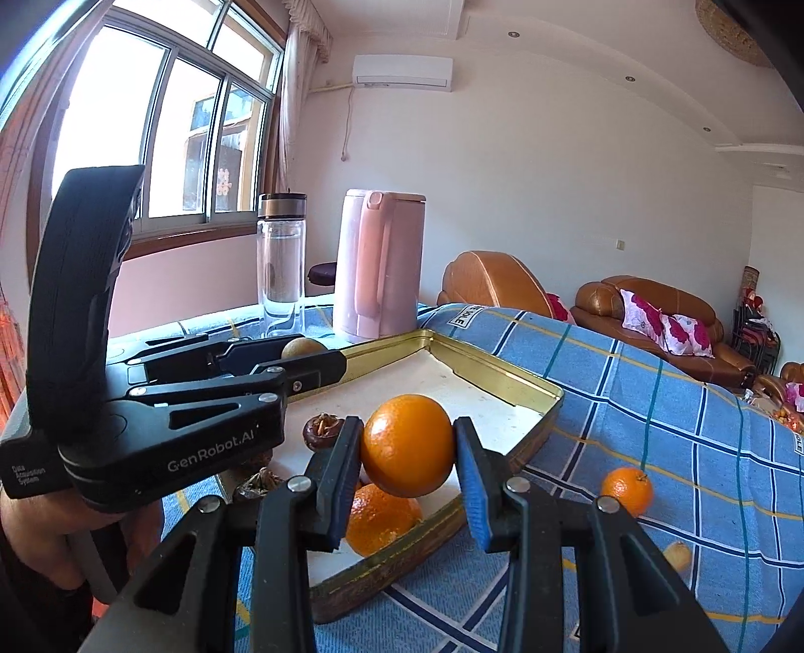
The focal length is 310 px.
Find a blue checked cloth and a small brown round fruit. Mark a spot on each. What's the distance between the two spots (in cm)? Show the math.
Blue checked cloth: at (621, 389), depth ≈ 31.8 cm
Small brown round fruit: at (300, 345), depth ≈ 16.4 cm
Gap in the image plane ≈ 33.5 cm
Depth gap = 31.8 - 16.4 = 15.4 cm
Distance = sqrt(gap in the image plane^2 + depth gap^2) = sqrt(33.5^2 + 15.4^2) = 36.9 cm
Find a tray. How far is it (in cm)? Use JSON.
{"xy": [512, 407], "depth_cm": 31.5}
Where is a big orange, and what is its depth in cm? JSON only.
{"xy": [626, 483], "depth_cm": 17.3}
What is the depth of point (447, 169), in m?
2.13
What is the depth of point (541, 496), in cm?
6.8
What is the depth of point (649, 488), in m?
0.16
